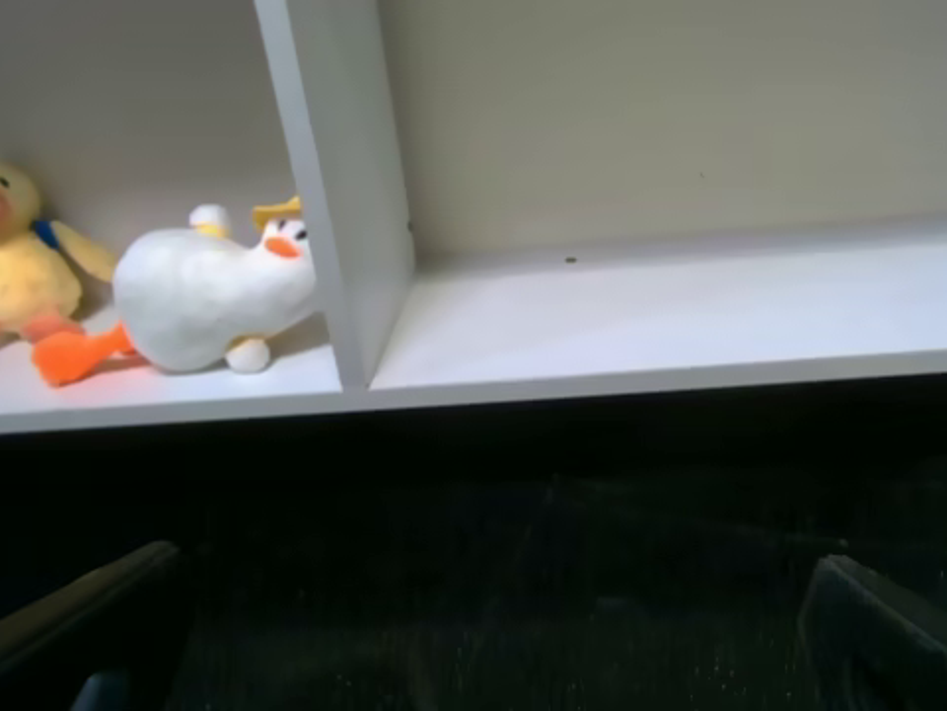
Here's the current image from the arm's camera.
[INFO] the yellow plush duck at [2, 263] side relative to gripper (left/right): left
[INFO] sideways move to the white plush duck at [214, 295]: 14.9 cm left
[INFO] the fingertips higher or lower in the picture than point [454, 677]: higher
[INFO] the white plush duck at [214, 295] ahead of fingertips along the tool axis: 22.9 cm
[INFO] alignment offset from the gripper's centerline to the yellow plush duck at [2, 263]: 31.6 cm left; 6.2 cm down
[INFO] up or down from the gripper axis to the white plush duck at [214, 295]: down
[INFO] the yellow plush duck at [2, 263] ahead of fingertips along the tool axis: 30.3 cm
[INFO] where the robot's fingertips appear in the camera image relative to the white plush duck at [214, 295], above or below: below
